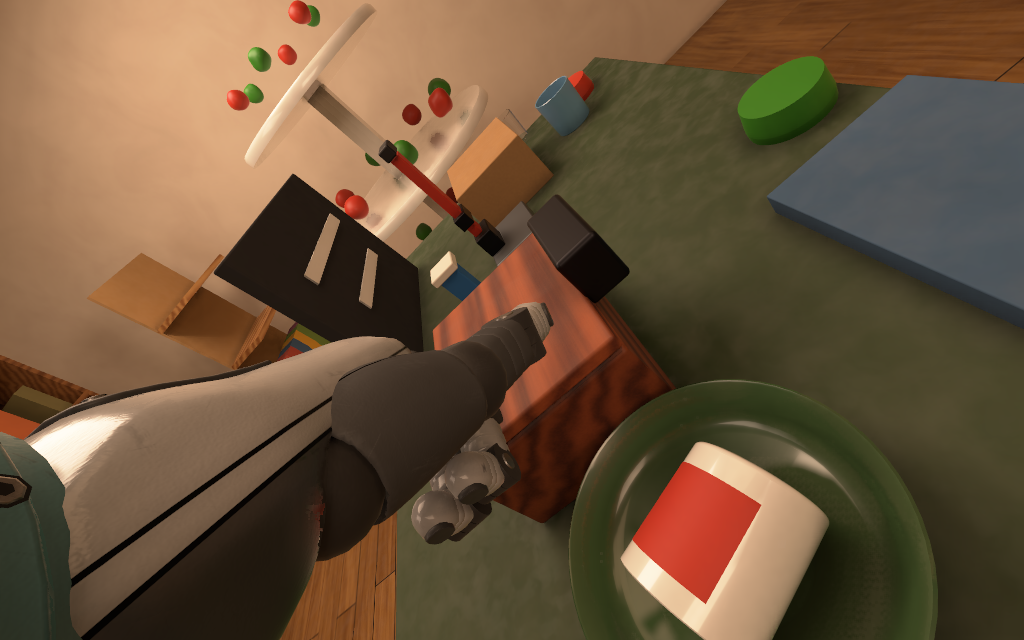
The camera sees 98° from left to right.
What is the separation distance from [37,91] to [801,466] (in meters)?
3.60

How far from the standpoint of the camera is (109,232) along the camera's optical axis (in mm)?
2752

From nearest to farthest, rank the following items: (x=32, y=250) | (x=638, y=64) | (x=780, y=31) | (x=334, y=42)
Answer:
1. (x=638, y=64)
2. (x=334, y=42)
3. (x=780, y=31)
4. (x=32, y=250)

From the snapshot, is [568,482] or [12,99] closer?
[568,482]

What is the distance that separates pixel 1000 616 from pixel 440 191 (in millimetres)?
861

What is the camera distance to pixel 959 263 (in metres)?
0.35

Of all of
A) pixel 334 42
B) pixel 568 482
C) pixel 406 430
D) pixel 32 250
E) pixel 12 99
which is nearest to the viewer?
pixel 406 430

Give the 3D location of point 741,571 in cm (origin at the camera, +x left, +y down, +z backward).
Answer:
(-14.4, 15.8, -28.2)

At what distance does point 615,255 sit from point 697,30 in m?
3.15

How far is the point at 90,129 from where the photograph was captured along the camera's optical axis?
246.7 cm

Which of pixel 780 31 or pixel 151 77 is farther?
pixel 151 77

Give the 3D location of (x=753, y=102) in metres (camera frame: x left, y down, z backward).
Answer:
(-0.328, -0.296, -0.610)

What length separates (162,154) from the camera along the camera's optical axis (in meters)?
2.60

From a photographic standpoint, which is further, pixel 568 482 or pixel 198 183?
pixel 198 183

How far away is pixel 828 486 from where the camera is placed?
1.113ft

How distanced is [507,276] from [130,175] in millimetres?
3100

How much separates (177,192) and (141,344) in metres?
1.20

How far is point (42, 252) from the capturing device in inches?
107.66

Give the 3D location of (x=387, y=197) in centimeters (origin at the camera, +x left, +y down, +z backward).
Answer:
(51.8, -51.0, -186.6)

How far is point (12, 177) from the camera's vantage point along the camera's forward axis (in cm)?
250.8

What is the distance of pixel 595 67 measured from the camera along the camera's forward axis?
1273 mm

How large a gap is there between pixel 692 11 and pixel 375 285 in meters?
2.88

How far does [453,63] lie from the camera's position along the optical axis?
2.65m
